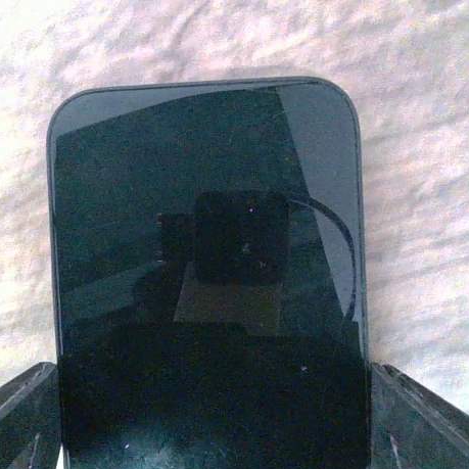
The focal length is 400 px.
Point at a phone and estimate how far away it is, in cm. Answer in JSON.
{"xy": [206, 199], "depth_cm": 8.7}
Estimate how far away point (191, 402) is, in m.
0.089
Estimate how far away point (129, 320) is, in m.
0.089
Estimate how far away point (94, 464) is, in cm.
9.1
